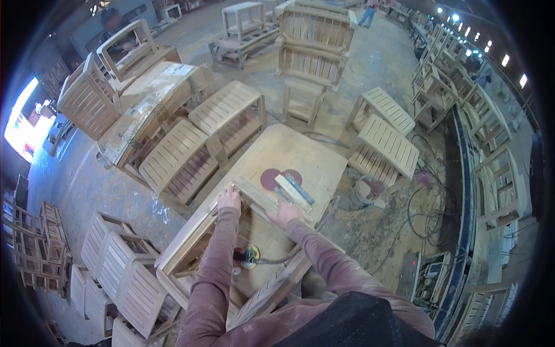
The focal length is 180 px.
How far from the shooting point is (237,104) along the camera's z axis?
45.37 inches

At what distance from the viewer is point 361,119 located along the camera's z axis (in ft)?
4.878

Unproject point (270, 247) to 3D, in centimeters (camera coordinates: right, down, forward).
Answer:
(-0.5, 34.1, 80.0)

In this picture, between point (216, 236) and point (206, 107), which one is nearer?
point (216, 236)

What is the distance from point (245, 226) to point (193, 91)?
3.327ft

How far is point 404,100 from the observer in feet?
6.153

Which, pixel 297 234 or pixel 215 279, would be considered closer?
pixel 215 279

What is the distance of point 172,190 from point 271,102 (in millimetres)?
1280

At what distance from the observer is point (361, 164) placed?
1.344 metres

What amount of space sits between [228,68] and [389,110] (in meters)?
1.954

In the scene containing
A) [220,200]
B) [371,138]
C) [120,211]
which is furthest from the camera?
[120,211]

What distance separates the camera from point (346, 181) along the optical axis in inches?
56.28

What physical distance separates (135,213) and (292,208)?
5.035 ft

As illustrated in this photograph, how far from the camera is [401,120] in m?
1.117

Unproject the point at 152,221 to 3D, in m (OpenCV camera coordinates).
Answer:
(-1.057, 0.403, 1.275)

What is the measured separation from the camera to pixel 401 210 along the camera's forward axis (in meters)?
1.272

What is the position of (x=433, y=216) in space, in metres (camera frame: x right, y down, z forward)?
(1.633, 0.417, 1.208)

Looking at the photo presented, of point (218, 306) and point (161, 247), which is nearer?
point (218, 306)

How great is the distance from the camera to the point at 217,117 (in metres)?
1.111

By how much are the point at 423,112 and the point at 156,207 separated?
3.199 m

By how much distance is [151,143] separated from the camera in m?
1.581

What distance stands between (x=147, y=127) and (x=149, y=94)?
297mm

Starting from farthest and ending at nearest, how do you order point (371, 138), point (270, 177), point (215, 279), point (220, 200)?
point (371, 138) > point (270, 177) > point (220, 200) > point (215, 279)
